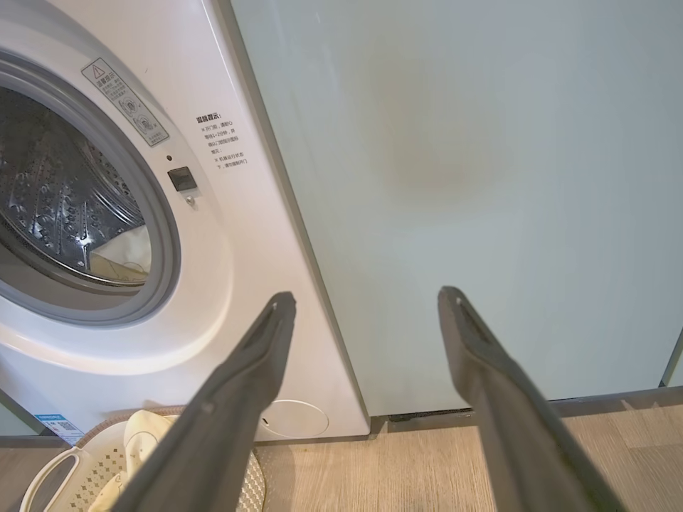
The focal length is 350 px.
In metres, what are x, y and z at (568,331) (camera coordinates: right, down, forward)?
(0.279, 0.093, 0.399)

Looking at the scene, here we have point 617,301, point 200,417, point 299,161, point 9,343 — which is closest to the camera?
point 200,417

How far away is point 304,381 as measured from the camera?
49.3cm

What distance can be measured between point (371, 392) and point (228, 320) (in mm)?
221

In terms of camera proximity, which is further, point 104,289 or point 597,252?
point 104,289

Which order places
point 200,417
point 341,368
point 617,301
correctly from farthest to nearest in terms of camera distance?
point 341,368
point 617,301
point 200,417

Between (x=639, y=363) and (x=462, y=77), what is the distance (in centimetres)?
44.0

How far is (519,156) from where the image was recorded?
293mm

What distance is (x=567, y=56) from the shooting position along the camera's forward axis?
0.814 feet

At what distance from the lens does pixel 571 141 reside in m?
0.28

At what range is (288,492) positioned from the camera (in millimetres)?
547

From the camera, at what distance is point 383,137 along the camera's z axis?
296 mm

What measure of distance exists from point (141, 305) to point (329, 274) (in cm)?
26.4

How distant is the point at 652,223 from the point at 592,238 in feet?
0.20

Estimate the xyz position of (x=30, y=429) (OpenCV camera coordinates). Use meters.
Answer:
(-0.591, 0.330, 0.669)

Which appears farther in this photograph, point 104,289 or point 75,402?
point 75,402

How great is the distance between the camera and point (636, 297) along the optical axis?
36.3 centimetres

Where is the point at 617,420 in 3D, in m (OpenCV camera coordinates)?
(0.433, 0.260, 0.496)

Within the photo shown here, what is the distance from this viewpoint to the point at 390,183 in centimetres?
31.8

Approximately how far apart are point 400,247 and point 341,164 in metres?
0.10

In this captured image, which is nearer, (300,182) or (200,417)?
(200,417)

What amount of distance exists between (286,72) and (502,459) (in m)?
0.29

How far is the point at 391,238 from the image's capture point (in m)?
0.35
